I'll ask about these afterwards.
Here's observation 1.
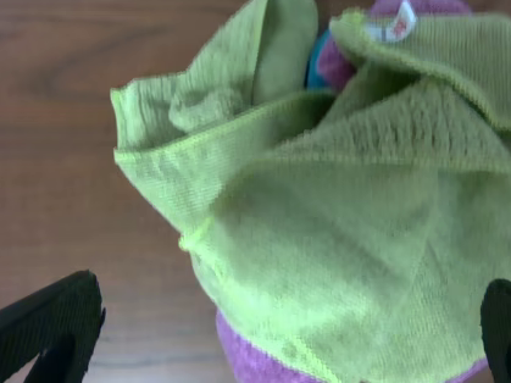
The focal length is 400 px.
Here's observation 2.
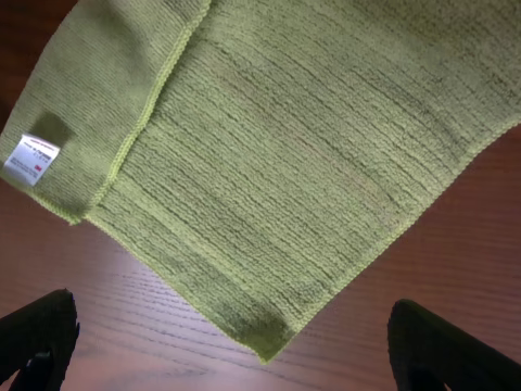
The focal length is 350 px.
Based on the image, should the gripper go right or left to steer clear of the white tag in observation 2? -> right
